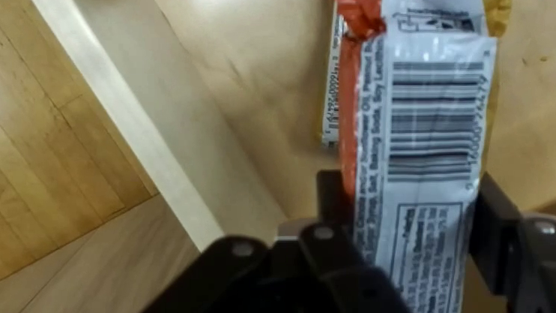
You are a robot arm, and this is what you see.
Input: What's the range from the camera to the point at (115, 307)?
Output: 55.9 centimeters
Input: Please tell me the depth of the snack bar at (437, 122) as seen from the camera.
Output: 13.7 centimeters
Input: What's the distance from my viewpoint to the point at (96, 31)?
Output: 19.8 centimeters
Input: The point at (363, 28) or the point at (189, 227): which one is farther away from the camera?
Output: the point at (189, 227)
Input: Would the point at (183, 156) be farther from the viewpoint than the point at (318, 71)?
Output: no
Input: Camera distance of the point at (402, 112)?
Output: 13.6 centimeters
